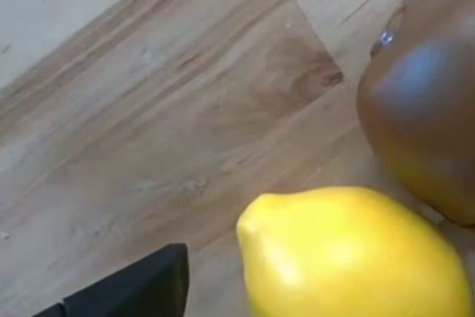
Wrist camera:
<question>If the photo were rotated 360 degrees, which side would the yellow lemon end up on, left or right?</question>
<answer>right</answer>
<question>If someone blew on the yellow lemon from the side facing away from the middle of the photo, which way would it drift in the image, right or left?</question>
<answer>left</answer>
